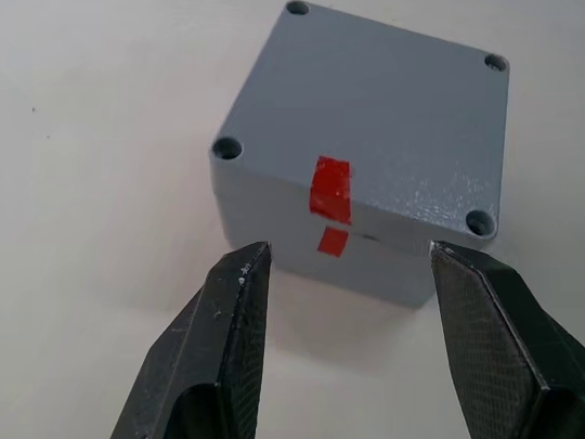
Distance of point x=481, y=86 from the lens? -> 13.0cm.
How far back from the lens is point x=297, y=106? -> 12.1cm.
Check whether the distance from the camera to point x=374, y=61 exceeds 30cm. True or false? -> False.
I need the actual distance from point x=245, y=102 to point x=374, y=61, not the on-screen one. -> 4.4cm.
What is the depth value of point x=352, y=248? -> 12.7cm.
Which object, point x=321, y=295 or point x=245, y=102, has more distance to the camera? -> Point x=321, y=295.
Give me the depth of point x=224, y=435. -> 5.9cm.
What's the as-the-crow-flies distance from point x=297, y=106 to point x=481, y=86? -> 5.9cm.
